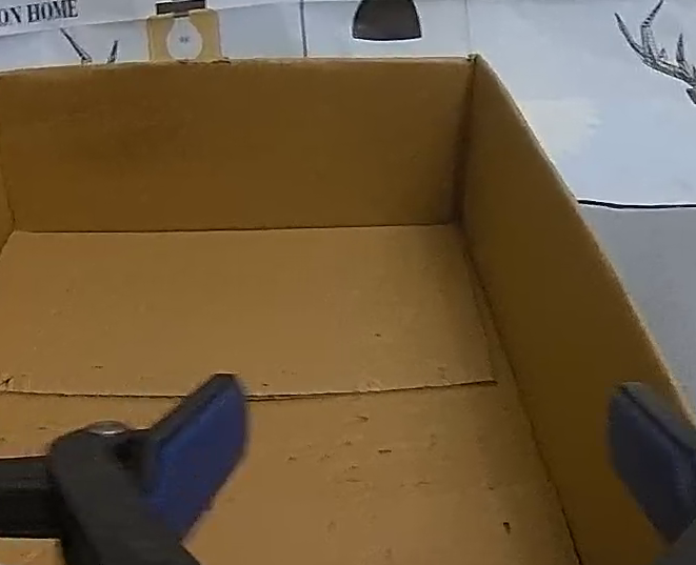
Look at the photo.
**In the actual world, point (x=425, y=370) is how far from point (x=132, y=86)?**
8.3 inches

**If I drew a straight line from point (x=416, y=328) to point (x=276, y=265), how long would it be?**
3.6 inches

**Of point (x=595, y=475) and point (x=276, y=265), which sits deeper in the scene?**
Point (x=276, y=265)

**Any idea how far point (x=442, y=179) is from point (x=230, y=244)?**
5.0 inches

